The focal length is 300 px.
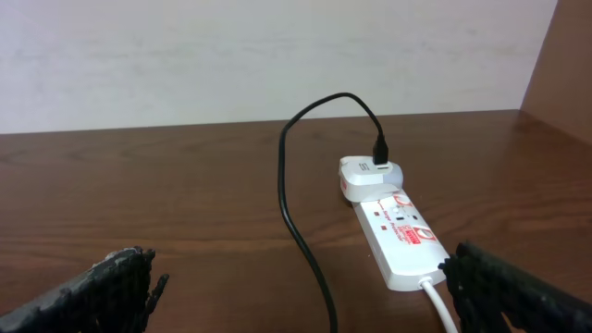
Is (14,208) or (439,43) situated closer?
(14,208)

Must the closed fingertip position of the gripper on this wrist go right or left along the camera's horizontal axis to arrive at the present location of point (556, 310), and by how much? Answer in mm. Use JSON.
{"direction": "right", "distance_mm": 50}

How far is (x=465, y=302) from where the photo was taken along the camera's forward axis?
79 millimetres

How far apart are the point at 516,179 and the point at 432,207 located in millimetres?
152

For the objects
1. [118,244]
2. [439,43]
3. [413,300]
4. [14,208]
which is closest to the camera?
[413,300]

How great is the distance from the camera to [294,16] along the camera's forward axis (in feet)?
1.733

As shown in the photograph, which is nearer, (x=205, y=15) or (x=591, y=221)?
(x=591, y=221)

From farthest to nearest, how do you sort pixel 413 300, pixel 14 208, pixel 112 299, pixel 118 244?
pixel 14 208 → pixel 118 244 → pixel 413 300 → pixel 112 299

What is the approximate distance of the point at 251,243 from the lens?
0.331 metres

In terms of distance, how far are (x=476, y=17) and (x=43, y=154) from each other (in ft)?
2.726

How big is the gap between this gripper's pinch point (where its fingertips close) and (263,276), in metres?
0.215

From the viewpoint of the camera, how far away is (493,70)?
1.982 ft

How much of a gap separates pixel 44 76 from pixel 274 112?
0.433 m

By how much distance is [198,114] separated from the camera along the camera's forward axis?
0.609 m

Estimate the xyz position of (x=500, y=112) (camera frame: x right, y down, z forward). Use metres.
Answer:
(0.444, -0.113, 0.636)

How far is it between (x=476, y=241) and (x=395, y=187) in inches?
4.03

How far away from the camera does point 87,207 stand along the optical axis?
0.398 meters

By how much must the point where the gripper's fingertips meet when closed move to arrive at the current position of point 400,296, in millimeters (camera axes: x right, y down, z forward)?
(96, 83, 174)

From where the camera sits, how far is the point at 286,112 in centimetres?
62.0

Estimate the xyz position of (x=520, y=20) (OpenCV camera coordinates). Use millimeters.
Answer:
(426, -271, 558)

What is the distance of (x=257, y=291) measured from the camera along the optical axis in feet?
0.915

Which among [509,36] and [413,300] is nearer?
[413,300]

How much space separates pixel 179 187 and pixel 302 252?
0.215 m

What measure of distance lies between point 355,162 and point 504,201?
8.01 inches

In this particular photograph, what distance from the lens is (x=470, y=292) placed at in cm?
7.7

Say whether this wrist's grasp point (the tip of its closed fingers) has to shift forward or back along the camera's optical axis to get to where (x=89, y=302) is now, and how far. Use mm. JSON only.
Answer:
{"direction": "back", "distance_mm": 25}

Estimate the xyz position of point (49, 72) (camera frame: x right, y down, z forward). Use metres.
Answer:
(-0.453, -0.172, 0.552)
